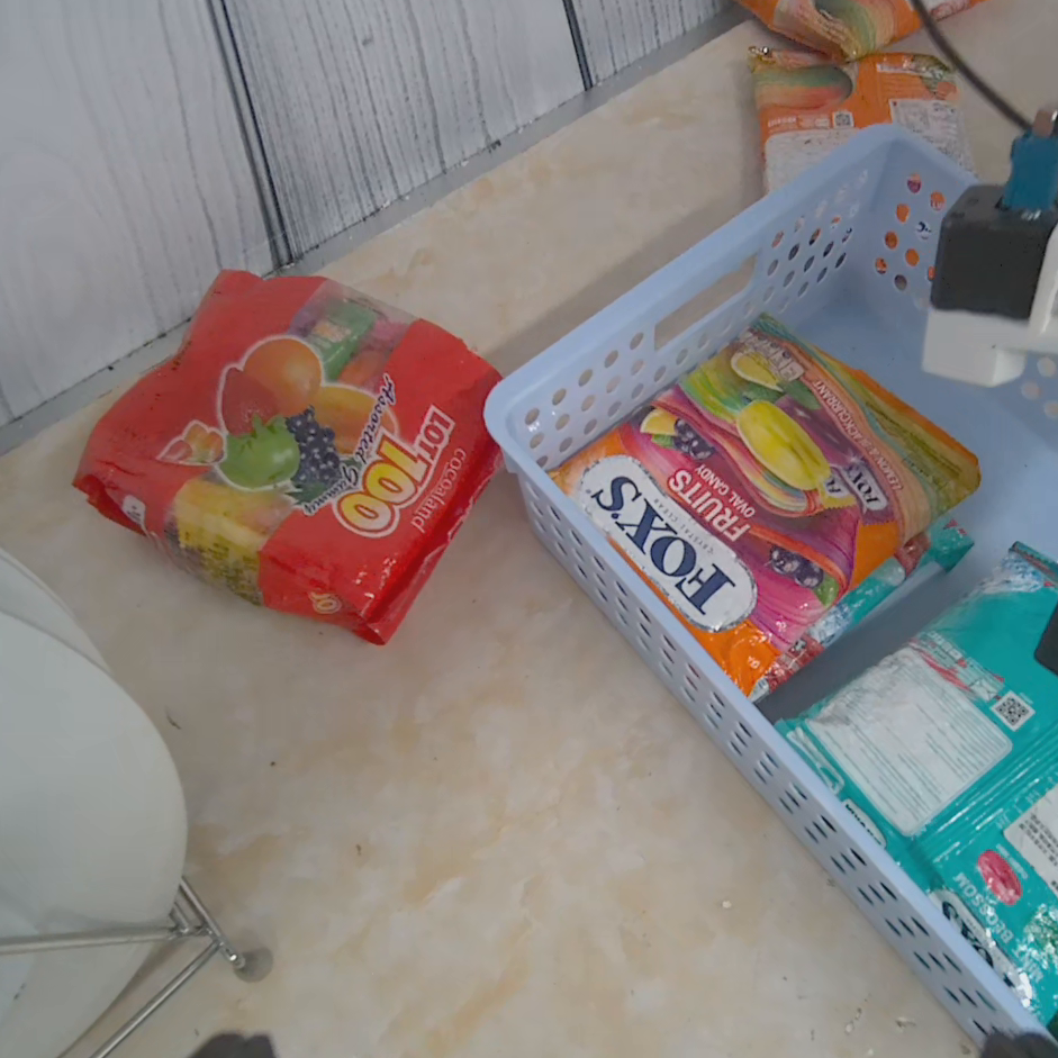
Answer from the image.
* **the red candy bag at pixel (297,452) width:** 5.9 inches
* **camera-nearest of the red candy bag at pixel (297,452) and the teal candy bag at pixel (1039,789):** The teal candy bag
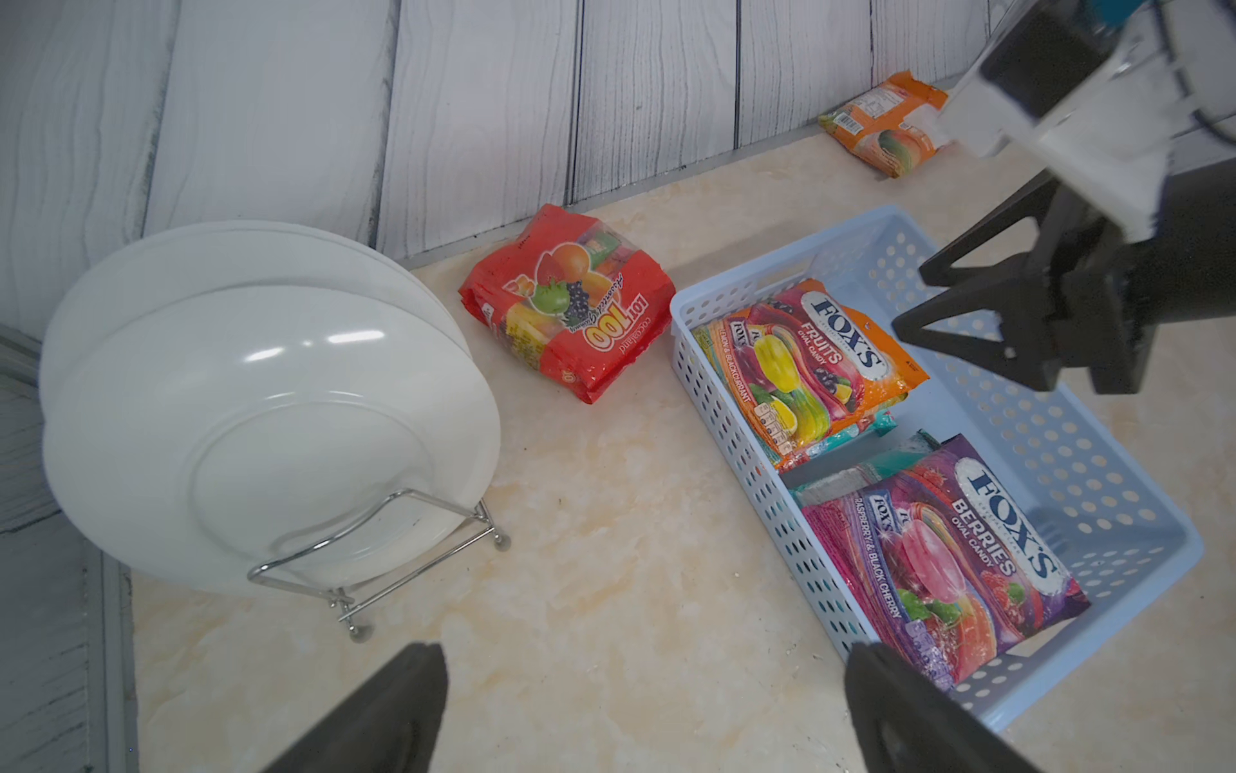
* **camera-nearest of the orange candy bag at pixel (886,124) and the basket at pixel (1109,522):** The basket
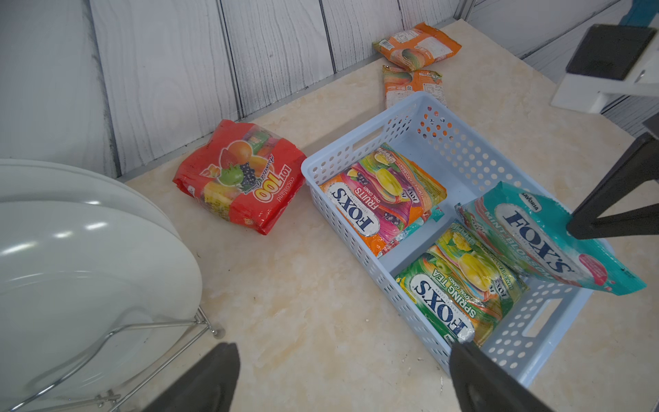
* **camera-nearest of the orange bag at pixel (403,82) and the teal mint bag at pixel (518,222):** The teal mint bag
